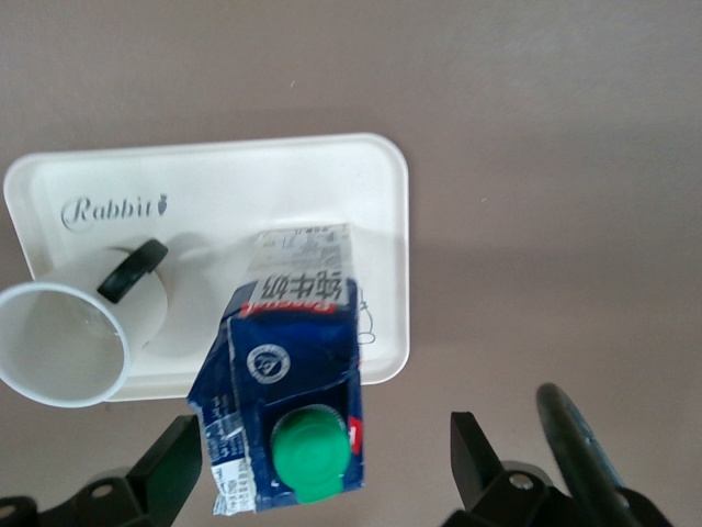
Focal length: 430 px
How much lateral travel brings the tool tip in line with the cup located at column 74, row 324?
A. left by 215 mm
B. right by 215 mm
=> A. left by 215 mm
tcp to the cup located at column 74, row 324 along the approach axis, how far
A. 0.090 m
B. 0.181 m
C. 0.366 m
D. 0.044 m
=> B. 0.181 m
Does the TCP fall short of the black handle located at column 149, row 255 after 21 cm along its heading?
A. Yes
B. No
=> B. No
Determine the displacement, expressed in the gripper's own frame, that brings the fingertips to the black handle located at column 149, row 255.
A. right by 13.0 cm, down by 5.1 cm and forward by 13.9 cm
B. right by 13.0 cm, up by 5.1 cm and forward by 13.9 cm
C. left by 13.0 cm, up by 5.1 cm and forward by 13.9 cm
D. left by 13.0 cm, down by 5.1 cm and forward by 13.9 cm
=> C. left by 13.0 cm, up by 5.1 cm and forward by 13.9 cm
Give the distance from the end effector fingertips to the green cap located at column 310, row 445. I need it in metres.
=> 0.011 m
